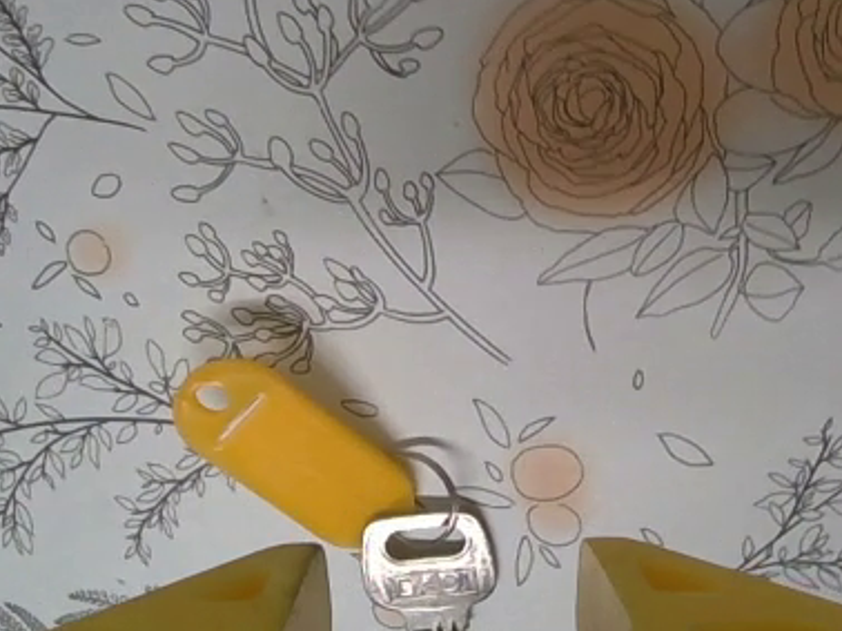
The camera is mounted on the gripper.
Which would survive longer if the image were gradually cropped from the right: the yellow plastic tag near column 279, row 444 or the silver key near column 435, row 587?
the yellow plastic tag

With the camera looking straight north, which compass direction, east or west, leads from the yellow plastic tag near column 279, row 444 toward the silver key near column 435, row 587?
east

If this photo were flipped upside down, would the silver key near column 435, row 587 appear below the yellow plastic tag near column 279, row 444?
no

